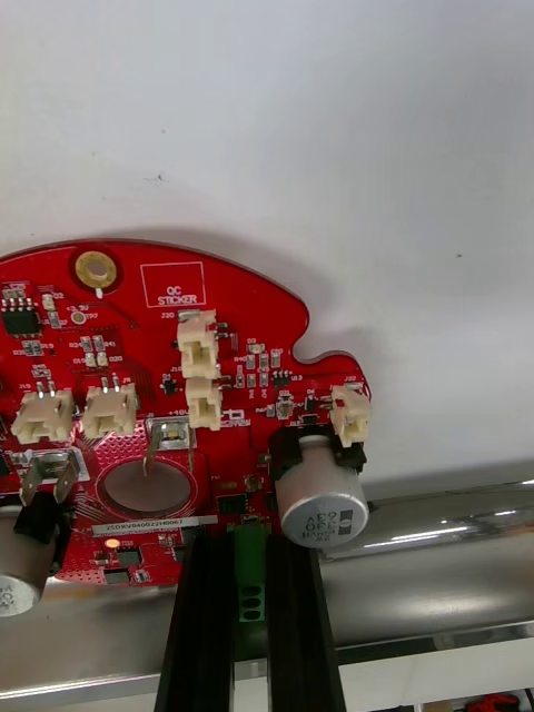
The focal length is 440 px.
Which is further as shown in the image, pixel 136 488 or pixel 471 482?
pixel 471 482

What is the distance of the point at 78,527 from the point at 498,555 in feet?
0.37

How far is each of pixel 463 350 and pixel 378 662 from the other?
6.67 inches

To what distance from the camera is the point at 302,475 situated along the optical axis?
0.259 feet

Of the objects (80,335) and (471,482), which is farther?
(471,482)

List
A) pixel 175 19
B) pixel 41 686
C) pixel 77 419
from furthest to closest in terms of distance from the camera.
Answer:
1. pixel 41 686
2. pixel 77 419
3. pixel 175 19

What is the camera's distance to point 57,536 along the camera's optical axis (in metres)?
0.09

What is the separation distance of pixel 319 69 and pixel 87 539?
4.14 inches

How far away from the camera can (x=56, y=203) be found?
0.07m

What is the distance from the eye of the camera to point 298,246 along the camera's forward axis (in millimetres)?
80

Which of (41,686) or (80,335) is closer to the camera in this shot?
(80,335)

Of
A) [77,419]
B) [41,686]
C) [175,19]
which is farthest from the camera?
[41,686]

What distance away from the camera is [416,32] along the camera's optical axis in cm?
6.4

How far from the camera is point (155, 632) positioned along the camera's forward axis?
115 millimetres

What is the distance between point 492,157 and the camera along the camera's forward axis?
0.07m

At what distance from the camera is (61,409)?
0.08 m

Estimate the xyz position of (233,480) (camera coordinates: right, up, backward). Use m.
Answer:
(-0.005, -0.029, -0.094)

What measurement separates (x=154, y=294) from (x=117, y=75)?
0.03 meters

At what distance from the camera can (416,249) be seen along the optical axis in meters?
0.08

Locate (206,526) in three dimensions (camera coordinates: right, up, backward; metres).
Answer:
(-0.012, -0.042, -0.100)

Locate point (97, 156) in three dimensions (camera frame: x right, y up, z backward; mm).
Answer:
(-25, 30, -69)

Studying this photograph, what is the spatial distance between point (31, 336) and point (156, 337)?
0.02 metres
